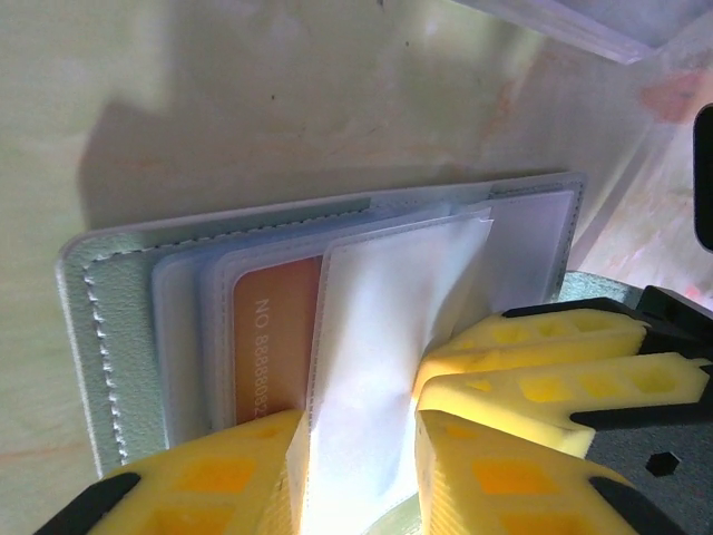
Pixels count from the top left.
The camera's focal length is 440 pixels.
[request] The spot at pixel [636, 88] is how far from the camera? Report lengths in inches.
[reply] 6.5
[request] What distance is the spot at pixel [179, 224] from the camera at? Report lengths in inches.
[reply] 2.8
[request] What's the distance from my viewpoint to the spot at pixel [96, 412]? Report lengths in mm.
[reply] 74
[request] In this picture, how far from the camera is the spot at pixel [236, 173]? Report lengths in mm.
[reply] 76
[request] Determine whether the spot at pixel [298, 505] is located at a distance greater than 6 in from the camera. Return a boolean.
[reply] False
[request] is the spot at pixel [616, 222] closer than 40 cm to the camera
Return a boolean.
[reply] True
